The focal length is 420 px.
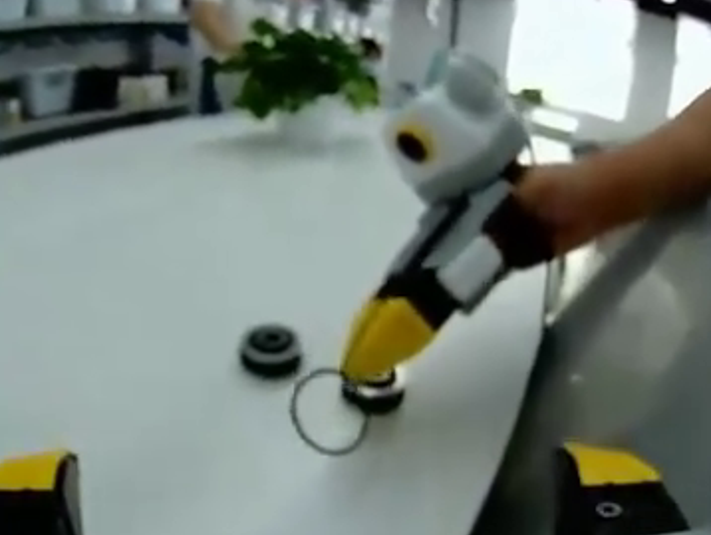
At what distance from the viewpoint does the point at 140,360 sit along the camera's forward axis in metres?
0.27

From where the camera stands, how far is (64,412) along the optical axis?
0.690 feet

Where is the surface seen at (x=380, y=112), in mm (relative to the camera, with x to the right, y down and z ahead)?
(121, -687, 1796)

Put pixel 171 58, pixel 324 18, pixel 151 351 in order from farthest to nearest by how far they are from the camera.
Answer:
1. pixel 324 18
2. pixel 171 58
3. pixel 151 351

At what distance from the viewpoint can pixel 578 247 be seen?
26.5cm

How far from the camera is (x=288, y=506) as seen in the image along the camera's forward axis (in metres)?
0.19

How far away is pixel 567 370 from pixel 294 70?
784 mm

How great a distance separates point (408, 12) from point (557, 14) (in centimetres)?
185.0

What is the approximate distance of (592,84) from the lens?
4.03 m

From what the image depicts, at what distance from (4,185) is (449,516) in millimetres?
859

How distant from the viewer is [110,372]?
25.2cm

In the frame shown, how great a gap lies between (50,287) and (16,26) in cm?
193.7

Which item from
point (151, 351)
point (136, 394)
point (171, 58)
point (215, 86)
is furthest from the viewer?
point (171, 58)

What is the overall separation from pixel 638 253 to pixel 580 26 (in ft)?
16.91

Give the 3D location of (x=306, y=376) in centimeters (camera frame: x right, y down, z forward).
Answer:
(-3.2, 7.5, 28.2)

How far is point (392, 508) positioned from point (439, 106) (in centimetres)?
21.8

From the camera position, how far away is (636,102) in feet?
12.65

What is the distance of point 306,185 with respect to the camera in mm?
679

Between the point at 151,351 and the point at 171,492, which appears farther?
the point at 151,351

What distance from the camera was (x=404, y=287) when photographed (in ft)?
0.74

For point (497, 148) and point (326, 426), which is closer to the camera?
point (497, 148)

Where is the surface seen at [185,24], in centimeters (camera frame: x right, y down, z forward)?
(-107.9, -160.9, 229.3)

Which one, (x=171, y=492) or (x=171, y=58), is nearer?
(x=171, y=492)
